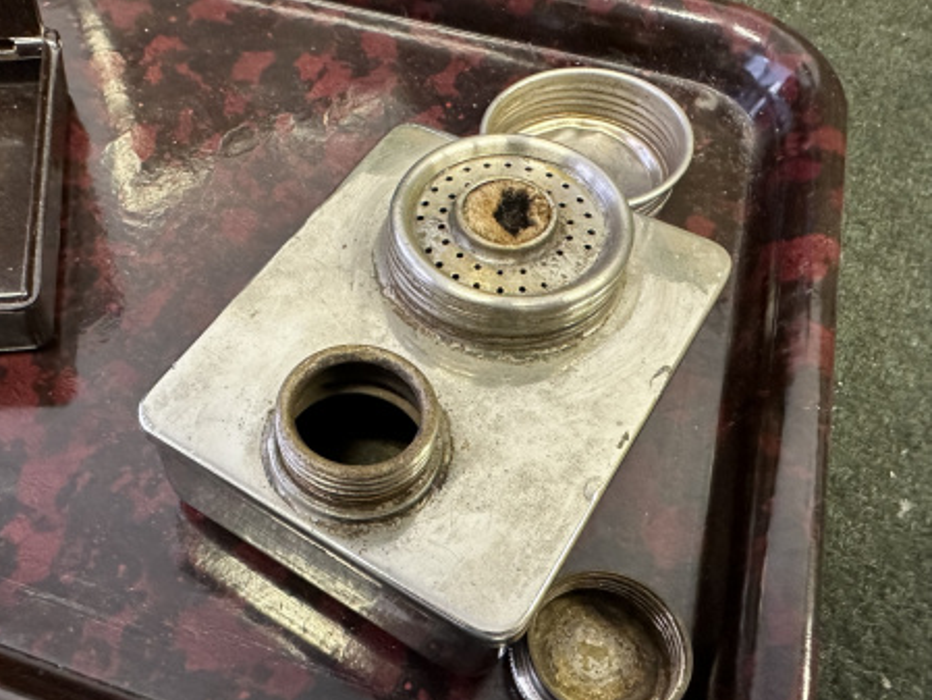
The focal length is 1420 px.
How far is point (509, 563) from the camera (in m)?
0.212
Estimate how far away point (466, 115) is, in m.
0.298
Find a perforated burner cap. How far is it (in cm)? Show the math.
Position in the image: (505, 244)
Endpoints: (380, 244), (629, 244)
Size in pixels = 629 - 380 = 249 px
True size ≈ 4.0 cm
Distance = focal length * true size / size in pixels = 1420 * 4.0 / 249 = 22.8 cm
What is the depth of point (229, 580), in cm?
24.2
